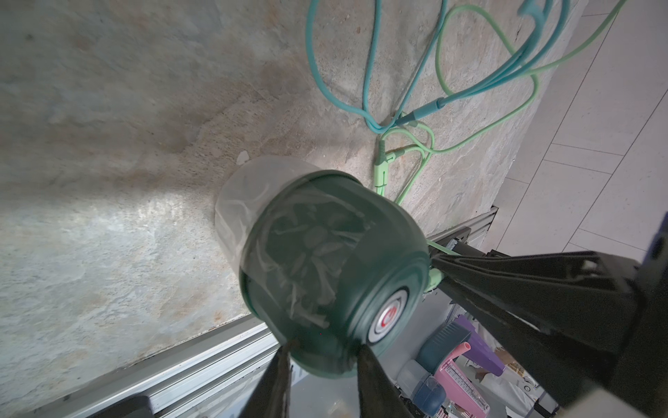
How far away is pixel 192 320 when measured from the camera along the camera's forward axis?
0.17m

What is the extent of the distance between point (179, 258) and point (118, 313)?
0.04 meters

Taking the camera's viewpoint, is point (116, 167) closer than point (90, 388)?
Yes

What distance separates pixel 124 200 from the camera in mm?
114

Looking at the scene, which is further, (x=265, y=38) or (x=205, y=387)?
(x=205, y=387)

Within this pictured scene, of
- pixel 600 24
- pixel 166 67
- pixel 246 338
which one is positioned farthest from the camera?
pixel 600 24

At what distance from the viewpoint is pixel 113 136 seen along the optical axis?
0.10 m

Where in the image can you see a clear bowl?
(246,195)

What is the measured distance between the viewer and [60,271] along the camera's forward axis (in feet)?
0.36

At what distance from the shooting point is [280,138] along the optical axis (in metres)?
0.15

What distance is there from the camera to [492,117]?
0.37 m

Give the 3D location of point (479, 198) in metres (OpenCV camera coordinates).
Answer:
(0.349, -0.044, 0.521)

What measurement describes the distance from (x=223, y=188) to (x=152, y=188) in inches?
1.36

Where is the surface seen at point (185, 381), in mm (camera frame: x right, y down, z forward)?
(-108, 118, 182)

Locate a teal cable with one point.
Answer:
[368, 75]

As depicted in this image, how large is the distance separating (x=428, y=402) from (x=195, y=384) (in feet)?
2.12

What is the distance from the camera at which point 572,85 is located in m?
0.52

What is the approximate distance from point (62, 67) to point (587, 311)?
22.4 centimetres

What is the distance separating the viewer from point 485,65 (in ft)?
0.95
